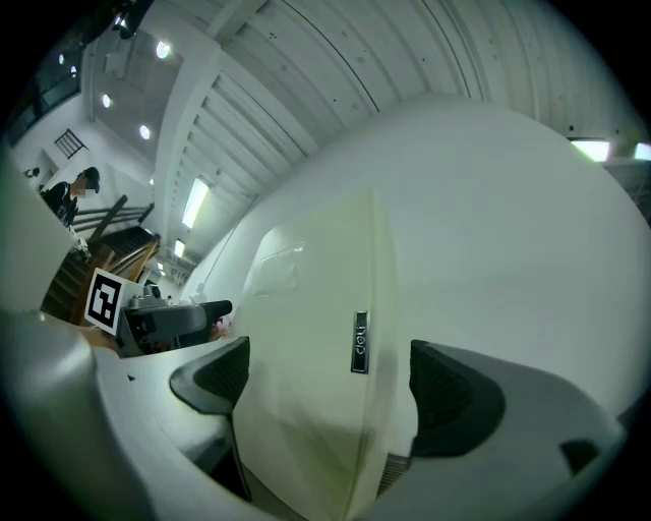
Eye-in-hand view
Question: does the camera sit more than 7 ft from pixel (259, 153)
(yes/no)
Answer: no

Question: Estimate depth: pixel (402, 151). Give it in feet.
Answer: 1.3 ft

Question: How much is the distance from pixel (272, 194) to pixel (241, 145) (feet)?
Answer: 2.5 ft

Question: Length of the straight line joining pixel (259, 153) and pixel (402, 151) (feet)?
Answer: 4.9 ft

